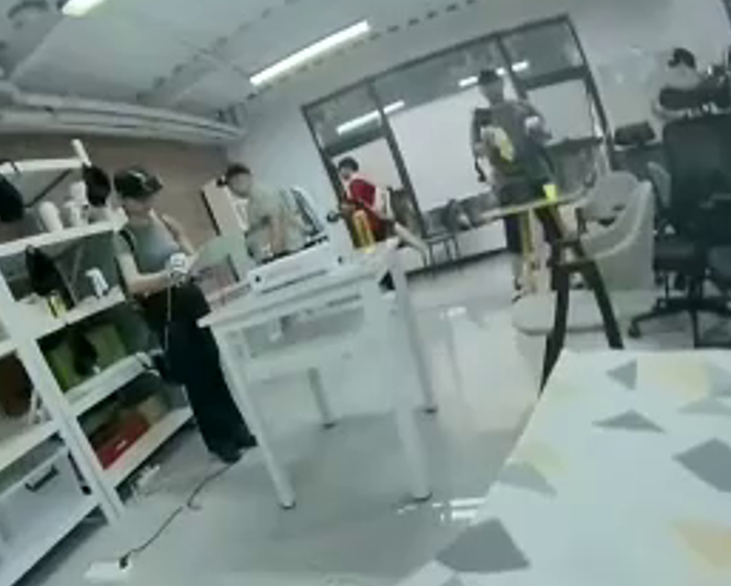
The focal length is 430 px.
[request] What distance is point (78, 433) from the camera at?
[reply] 160 centimeters
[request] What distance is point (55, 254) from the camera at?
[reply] 226 centimeters
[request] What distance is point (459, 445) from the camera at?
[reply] 174 centimeters
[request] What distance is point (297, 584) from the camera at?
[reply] 109 centimeters
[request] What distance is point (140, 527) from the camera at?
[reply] 151 centimeters
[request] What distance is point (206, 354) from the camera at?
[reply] 201 centimeters
